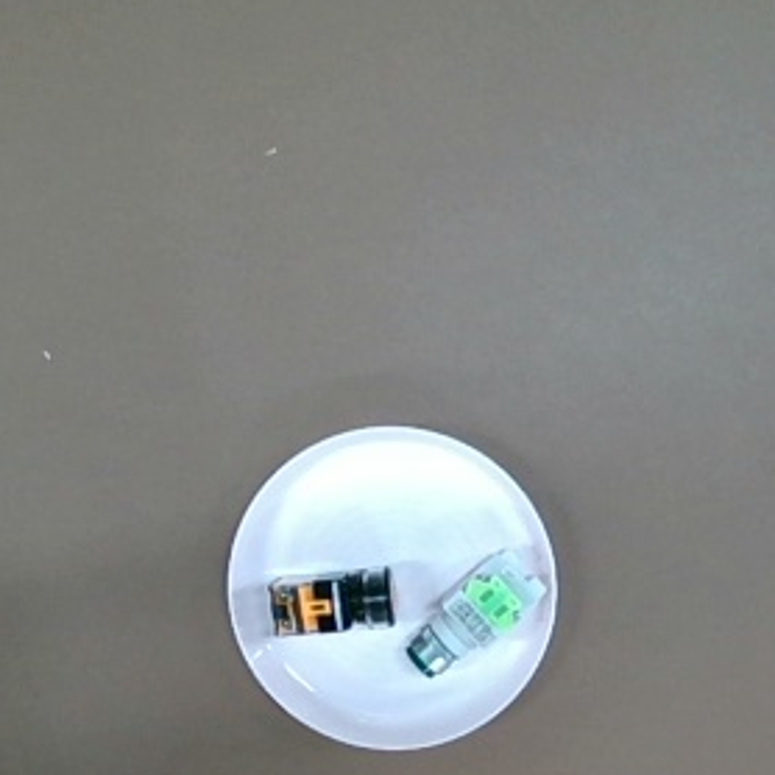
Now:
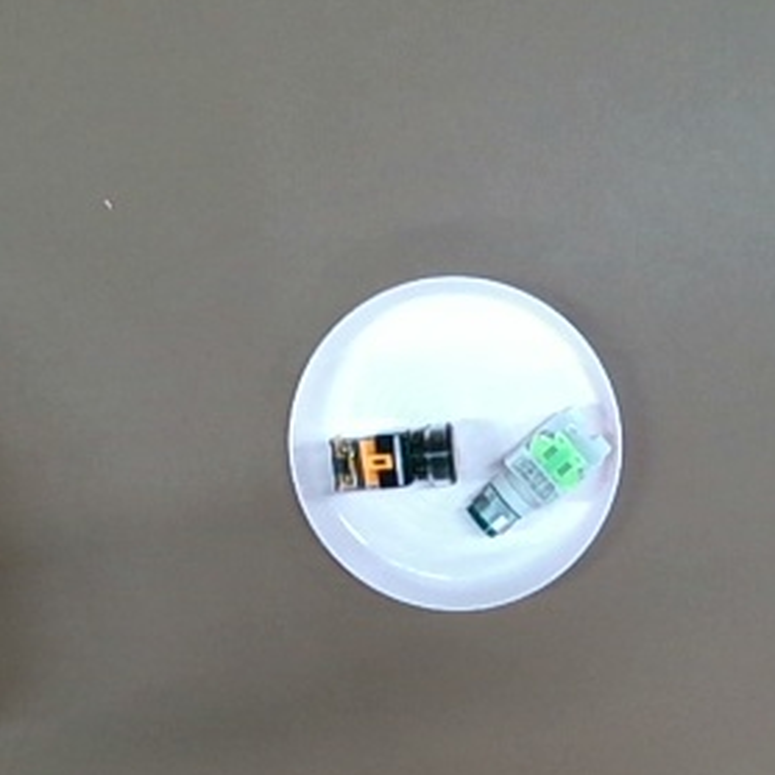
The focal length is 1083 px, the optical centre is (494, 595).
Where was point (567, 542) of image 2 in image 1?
[505, 679]
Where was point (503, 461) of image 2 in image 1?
[440, 603]
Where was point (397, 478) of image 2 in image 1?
[336, 622]
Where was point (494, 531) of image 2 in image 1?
[433, 671]
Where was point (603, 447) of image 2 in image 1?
[538, 588]
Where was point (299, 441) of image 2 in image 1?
[238, 587]
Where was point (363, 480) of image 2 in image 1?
[302, 625]
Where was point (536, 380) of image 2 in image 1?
[470, 524]
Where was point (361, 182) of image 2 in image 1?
[297, 335]
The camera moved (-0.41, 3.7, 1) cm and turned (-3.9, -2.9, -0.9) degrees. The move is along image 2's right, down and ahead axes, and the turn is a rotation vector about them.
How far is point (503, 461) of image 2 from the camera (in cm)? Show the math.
Match in image 1: (440, 603)
Lens distortion: small
Corrected for the turn = (440, 603) rotated by (3.9, 2.9, 0.9) degrees = (495, 529)
Disparity in y = 529 − 461 = 68 px
Pixels from centre = 529 − 595 = -66 px
Depth = (focal length × move down − pixels from centre × move ahead) ÷ disparity = (1083 × 3.7 − (-66) × 1) ÷ 68 = (4007.1 − (-66)) ÷ 68 = 4073.1 ÷ 68 = 59.9 cm
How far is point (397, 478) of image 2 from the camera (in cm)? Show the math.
Match in image 1: (336, 622)
Lens distortion: small
Corrected for the turn = (336, 622) rotated by (3.9, 2.9, 0.9) degrees = (392, 546)
Disparity in y = 546 − 478 = 68 px
Pixels from centre = 546 − 595 = -49 px
Depth = (focal length × move down − pixels from centre × move ahead) ÷ disparity = (1083 × 3.7 − (-49) × 1) ÷ 68 = (4007.1 − (-49)) ÷ 68 = 4056.1 ÷ 68 = 59.6 cm
